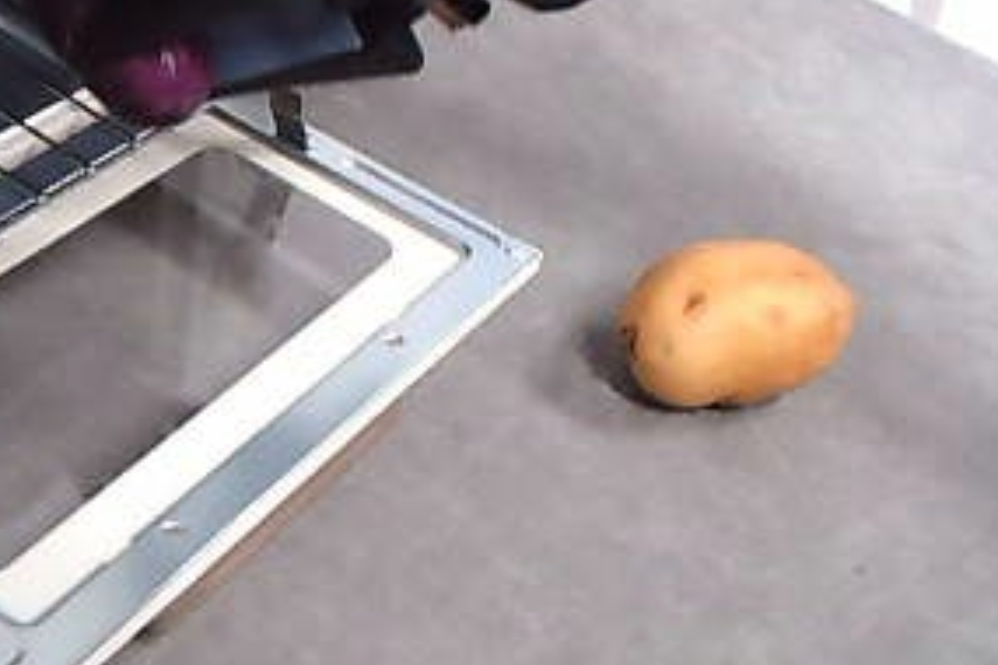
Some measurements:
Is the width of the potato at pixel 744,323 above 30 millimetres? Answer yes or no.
Yes

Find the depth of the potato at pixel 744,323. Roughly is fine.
Approx. 582 millimetres

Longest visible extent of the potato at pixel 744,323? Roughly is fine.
Approx. 91 millimetres

